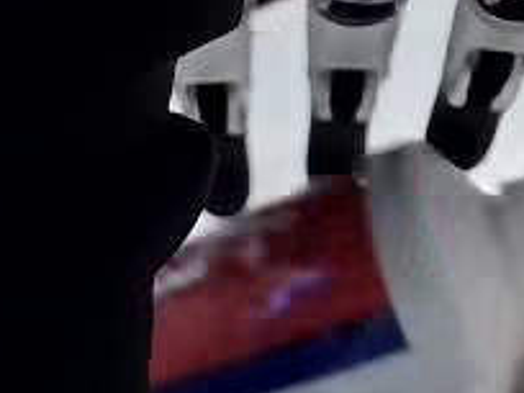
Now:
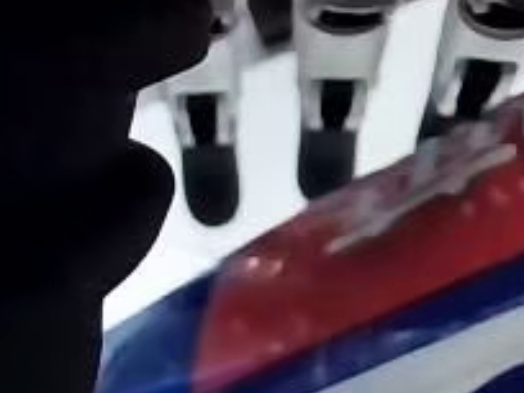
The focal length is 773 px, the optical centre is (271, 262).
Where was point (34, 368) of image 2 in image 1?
on the gripper
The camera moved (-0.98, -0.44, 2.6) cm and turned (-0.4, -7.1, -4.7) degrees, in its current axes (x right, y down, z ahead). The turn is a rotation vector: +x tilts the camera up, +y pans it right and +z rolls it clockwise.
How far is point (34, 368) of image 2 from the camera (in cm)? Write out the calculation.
Same point in image 1: it moves with the camera, so can't triangulate
Depth by eye ≈ 6.6 cm
